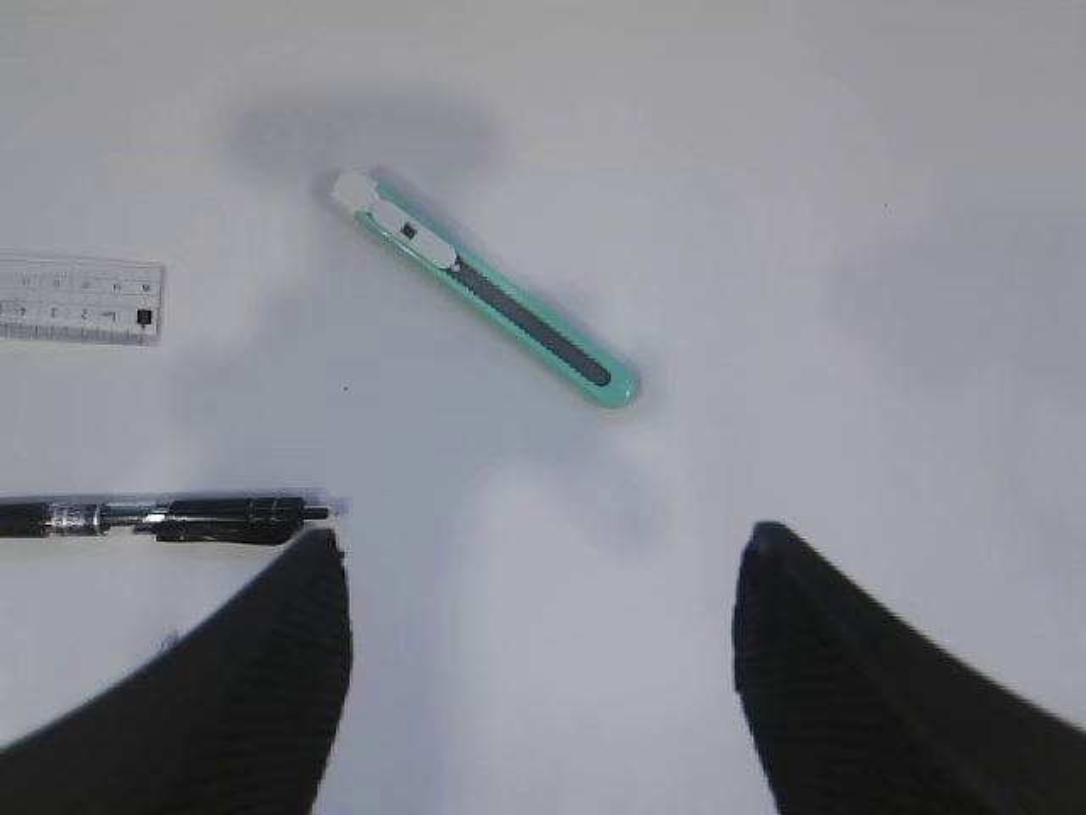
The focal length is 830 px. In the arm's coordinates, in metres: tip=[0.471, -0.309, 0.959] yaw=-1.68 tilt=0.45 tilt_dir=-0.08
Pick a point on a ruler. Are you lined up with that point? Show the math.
Ruler: at (58, 297)
Where the gripper would land: (534, 459)
Offset right in the image ≈ -0.168 m
Offset up in the image ≈ 0.058 m
Image right, in the arm's axes = (cos(yaw), sin(yaw)) = (cos(-1.68), sin(-1.68)) = (-0.109, -0.994)
Image up, in the arm's axes = (-sin(yaw), cos(yaw)) = (0.994, -0.109)
Move = offset right * image right + offset up * image up = -0.168 * (-0.109, -0.994) + 0.058 * (0.994, -0.109) = (0.076, 0.161) m
Goal = tip + move = (0.471, -0.309) + (0.076, 0.161) = (0.547, -0.148) m
Distance to move = sqrt(0.076^2 + 0.161^2) = 0.178 m
Lined up (within 0.02 m)? 0.178 >= 0.02, so no
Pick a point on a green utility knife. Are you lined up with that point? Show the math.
Green utility knife: at (375, 204)
Where the gripper would land: (534, 459)
Offset right in the image ≈ -0.055 m
Offset up in the image ≈ 0.090 m
Image right, in the arm's axes = (cos(yaw), sin(yaw)) = (cos(-1.68), sin(-1.68)) = (-0.109, -0.994)
Image up, in the arm's axes = (-sin(yaw), cos(yaw)) = (0.994, -0.109)
Move = offset right * image right + offset up * image up = -0.055 * (-0.109, -0.994) + 0.090 * (0.994, -0.109) = (0.095, 0.045) m
Goal = tip + move = (0.471, -0.309) + (0.095, 0.045) = (0.566, -0.264) m
Distance to move = sqrt(0.095^2 + 0.045^2) = 0.105 m
Lined up (within 0.02 m)? 0.105 >= 0.02, so no
